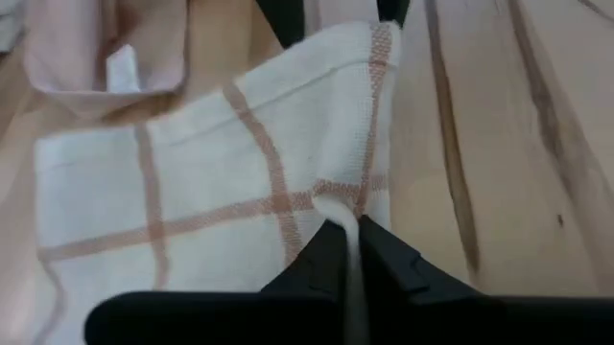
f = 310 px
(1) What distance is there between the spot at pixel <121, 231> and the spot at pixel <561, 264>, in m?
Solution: 0.183 meters or so.
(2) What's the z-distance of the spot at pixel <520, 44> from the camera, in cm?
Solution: That's 12.4 centimeters.
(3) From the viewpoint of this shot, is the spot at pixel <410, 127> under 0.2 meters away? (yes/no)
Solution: Yes
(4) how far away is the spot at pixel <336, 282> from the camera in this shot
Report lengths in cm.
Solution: The spot at pixel <336, 282> sits about 6.1 centimeters away.
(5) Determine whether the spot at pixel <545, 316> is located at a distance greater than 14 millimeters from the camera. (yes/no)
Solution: Yes
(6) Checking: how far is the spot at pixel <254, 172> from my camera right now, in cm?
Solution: Depth: 13.9 centimeters.
